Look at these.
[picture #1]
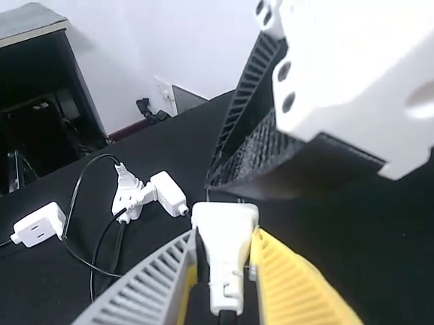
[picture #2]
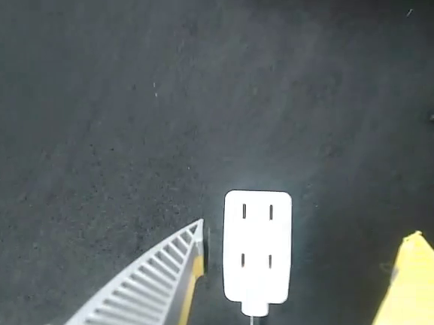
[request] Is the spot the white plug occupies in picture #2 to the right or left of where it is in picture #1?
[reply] Right
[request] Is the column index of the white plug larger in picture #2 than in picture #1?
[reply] Yes
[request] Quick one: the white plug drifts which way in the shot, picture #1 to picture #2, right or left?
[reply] Right
